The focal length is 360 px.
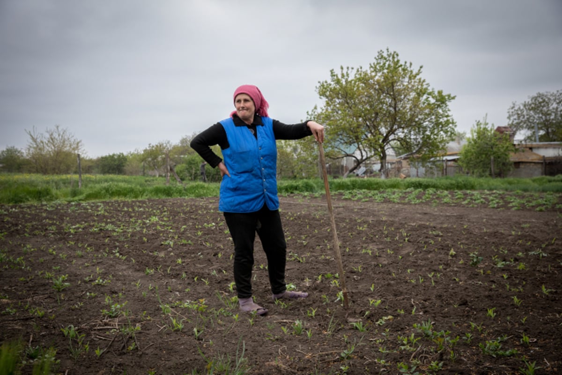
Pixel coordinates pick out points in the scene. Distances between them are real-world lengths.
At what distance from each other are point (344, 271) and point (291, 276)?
0.61 m

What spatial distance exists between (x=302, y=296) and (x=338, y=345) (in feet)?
3.09

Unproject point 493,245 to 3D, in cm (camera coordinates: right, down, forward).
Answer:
(276, 76, 471)

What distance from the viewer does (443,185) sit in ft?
49.2

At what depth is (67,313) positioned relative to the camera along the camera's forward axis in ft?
9.91

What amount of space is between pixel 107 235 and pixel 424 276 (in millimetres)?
4968

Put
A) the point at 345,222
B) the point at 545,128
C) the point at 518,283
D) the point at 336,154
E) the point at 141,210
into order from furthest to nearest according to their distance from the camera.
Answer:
1. the point at 545,128
2. the point at 336,154
3. the point at 141,210
4. the point at 345,222
5. the point at 518,283

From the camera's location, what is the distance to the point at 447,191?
13.2 meters

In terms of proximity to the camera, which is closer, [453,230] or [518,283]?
[518,283]

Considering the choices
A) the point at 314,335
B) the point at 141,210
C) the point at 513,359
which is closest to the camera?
the point at 513,359

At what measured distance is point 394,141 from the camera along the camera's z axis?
70.7 feet

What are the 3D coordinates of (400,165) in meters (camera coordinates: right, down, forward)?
(10.34, -1.89, 31.52)

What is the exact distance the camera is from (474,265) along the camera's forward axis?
4.02m

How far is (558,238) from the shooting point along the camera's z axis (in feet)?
16.5

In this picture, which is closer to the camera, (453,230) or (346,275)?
(346,275)

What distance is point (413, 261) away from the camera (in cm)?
426

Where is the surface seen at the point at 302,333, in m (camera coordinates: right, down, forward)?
(0.17, 1.10, 2.76)

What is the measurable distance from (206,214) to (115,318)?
5192 mm

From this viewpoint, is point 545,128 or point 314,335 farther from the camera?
point 545,128

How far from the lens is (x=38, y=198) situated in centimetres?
1175

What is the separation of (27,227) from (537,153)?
125ft

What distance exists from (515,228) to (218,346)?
5.60 meters

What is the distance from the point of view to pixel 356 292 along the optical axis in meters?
3.51
